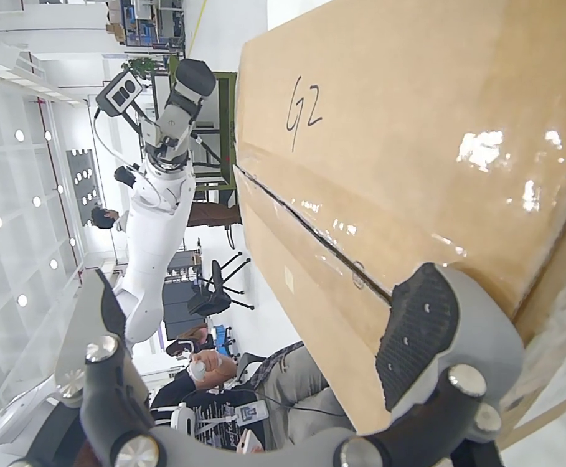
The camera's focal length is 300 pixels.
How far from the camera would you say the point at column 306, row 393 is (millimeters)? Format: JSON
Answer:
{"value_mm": 934}
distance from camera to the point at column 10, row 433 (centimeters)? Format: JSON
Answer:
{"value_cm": 40.6}
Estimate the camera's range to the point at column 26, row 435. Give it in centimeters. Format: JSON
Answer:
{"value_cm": 41.4}
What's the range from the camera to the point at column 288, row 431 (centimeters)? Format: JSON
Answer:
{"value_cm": 89.9}
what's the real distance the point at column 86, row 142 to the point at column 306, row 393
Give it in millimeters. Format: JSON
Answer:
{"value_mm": 7001}
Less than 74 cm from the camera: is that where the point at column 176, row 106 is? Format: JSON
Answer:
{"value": true}
